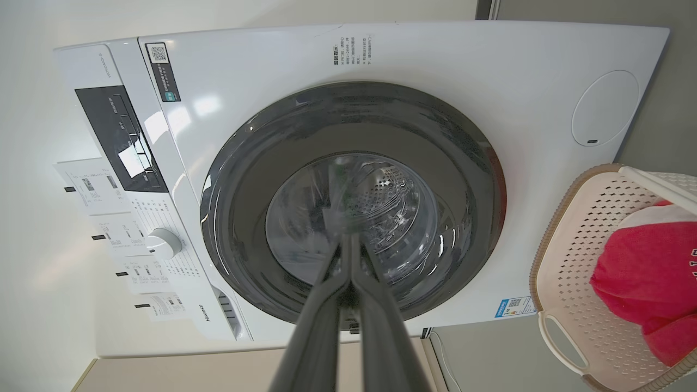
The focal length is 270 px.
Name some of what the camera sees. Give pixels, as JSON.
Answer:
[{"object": "basket", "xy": [577, 250]}]

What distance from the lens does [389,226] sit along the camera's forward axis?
483 mm

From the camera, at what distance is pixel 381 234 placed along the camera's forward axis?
49.4cm
